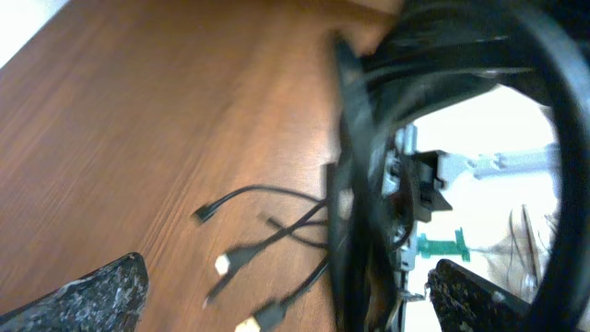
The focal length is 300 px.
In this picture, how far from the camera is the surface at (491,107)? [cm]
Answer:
70.9 centimetres
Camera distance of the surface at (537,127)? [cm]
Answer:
70.7 centimetres
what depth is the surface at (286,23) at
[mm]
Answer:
722 millimetres
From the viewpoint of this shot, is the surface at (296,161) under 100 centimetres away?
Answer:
yep
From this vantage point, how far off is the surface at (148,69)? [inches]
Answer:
23.6 inches
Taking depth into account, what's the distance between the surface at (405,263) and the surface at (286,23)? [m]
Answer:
0.591 metres
